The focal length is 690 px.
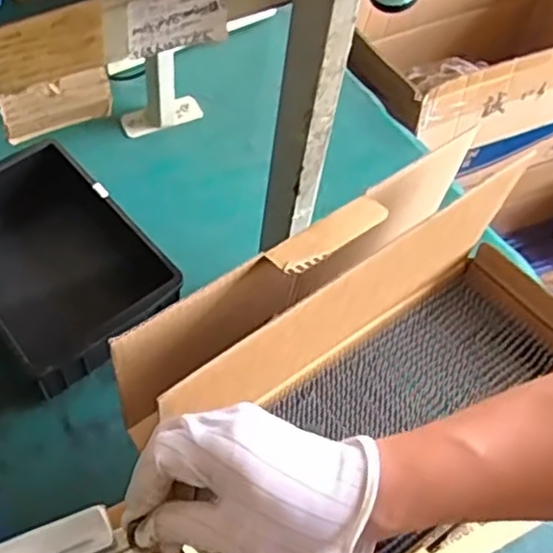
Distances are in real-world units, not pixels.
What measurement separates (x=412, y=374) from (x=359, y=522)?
0.241 meters

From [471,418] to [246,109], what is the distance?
777 mm

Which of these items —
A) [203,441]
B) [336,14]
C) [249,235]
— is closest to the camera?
[203,441]

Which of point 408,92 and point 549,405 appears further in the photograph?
point 408,92

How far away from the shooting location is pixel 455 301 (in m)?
0.629

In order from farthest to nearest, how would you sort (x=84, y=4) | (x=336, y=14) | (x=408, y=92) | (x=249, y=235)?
(x=408, y=92)
(x=249, y=235)
(x=336, y=14)
(x=84, y=4)

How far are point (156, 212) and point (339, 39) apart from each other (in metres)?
0.444

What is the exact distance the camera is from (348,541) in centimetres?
35.3

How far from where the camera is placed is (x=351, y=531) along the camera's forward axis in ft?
1.159

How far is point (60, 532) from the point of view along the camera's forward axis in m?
0.373

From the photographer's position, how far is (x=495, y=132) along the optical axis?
146.4 centimetres

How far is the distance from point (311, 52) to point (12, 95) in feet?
0.754

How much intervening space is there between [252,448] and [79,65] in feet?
0.986

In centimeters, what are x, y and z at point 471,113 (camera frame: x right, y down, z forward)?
(36.8, -31.4, 139.1)

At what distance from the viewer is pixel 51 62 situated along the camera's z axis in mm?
464

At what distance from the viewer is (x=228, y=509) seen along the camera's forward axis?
35.1 cm

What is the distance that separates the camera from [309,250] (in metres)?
0.463

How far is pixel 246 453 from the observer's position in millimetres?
346

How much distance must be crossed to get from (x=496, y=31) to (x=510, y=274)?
4.626 feet

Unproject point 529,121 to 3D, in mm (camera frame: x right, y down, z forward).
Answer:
(508, -318, 1496)

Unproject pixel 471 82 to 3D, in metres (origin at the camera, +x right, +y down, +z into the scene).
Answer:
(0.355, -0.362, 1.343)

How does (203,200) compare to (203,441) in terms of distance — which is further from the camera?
(203,200)

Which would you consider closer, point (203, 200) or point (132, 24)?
point (132, 24)
